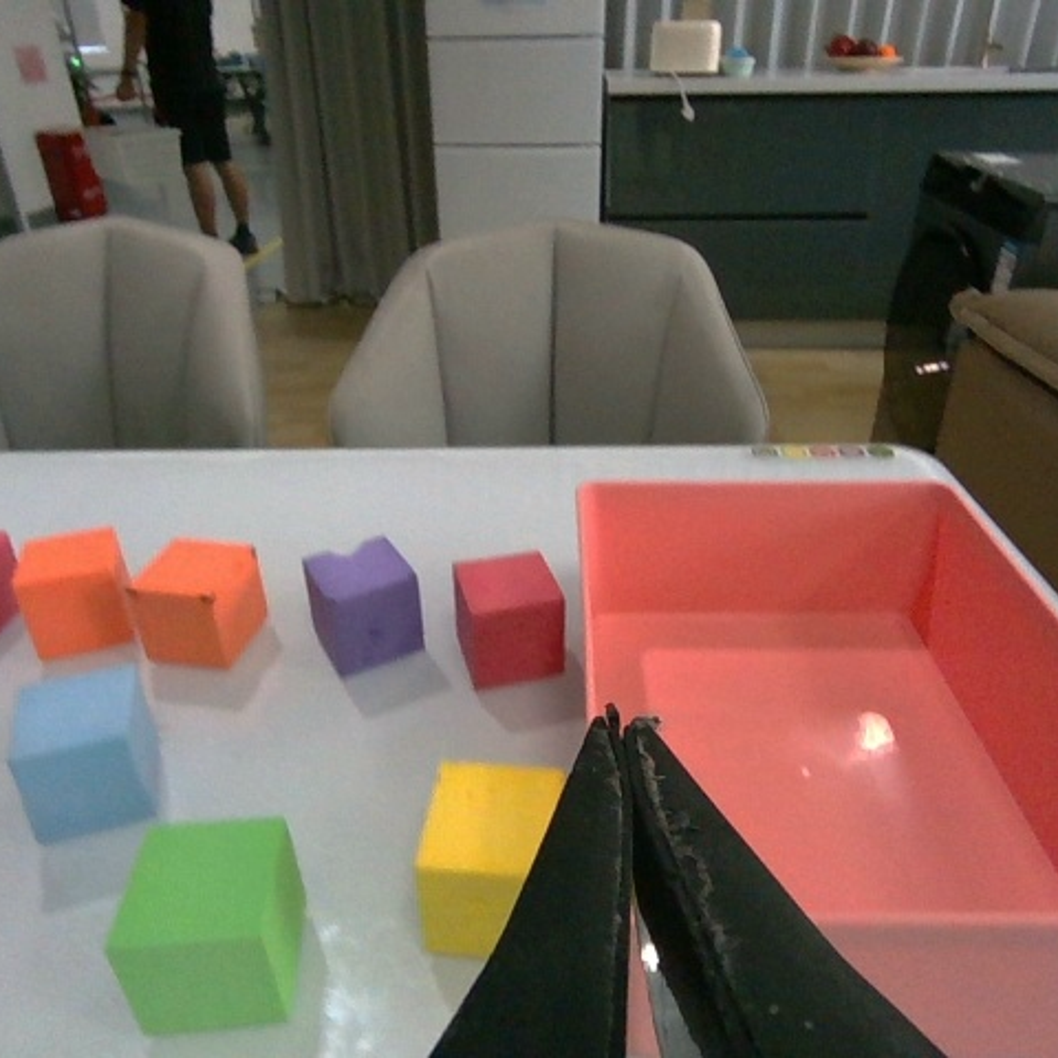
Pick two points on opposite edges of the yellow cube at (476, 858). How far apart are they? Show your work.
True size ~ 8.8 cm
Edges: (447, 955), (505, 765)
Size in pixels = sqrt((505 - 447)**2 + (955 - 765)**2) = 199 px
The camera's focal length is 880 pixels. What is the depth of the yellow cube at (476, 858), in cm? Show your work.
Distance from the camera = focal length * true size / size in pixels = 880 * 8.8 / 199 = 38.9 cm
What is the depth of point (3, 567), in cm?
61.8
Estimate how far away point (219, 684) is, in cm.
56.8
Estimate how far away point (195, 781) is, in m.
0.497
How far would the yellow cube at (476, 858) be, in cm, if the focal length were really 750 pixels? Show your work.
Distance from the camera = focal length * true size / size in pixels = 750 * 8.8 / 199 = 33.2 cm
